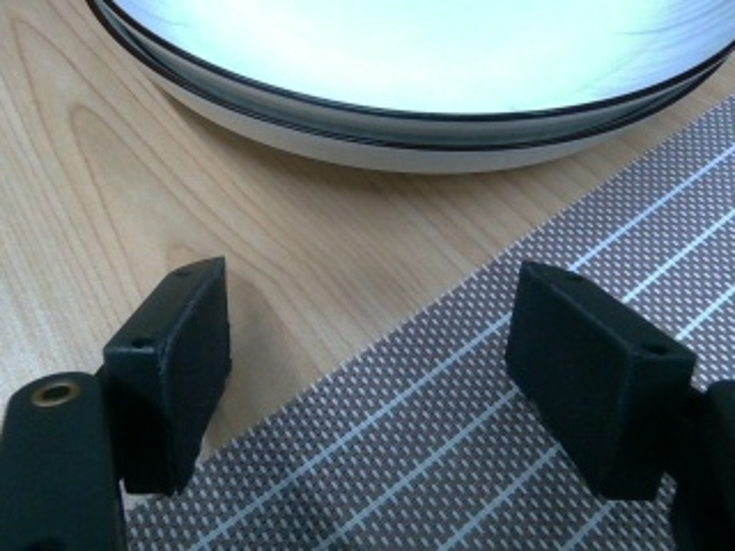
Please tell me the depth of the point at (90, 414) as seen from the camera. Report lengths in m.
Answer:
About 0.057 m.
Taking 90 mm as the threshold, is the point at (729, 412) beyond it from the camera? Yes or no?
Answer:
No
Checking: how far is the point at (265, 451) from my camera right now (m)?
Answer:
Somewhere near 0.095 m.
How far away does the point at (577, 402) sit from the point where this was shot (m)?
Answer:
Around 0.076 m.
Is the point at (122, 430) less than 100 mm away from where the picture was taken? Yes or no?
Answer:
Yes
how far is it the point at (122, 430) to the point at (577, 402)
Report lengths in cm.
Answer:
Best guess: 6.5 cm.
